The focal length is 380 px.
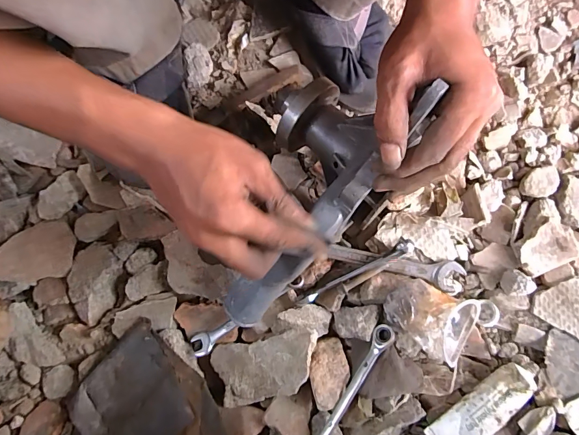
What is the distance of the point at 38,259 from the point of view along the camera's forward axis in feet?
1.439

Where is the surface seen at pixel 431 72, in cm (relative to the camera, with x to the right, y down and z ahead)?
(8.7, -8.8, 22.6)

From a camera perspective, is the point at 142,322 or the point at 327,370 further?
the point at 142,322

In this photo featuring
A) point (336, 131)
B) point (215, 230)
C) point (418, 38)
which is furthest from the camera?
point (336, 131)

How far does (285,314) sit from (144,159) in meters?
0.220

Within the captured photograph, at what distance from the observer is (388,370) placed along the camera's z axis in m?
0.376

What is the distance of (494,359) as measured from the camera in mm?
385

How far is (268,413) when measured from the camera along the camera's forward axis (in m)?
0.386

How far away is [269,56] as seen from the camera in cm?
48.8

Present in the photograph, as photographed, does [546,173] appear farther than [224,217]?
Yes

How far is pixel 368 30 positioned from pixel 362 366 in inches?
14.66

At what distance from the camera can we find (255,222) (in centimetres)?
26.3

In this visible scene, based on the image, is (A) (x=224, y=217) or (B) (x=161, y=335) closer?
(A) (x=224, y=217)

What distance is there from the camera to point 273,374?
1.290 feet

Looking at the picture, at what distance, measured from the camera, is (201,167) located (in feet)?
0.854

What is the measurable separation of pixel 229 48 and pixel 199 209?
1.017 feet

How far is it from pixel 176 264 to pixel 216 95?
21.9cm

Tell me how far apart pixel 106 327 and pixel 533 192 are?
50.4 centimetres

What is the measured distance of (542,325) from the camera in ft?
1.248

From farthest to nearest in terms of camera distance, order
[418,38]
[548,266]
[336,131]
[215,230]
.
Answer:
[548,266] → [336,131] → [215,230] → [418,38]

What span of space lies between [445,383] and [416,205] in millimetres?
191

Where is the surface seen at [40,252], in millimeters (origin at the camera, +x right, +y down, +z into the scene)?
(-273, 39, 441)

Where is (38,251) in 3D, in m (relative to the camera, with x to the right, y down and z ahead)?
(-0.276, 0.038, 0.440)
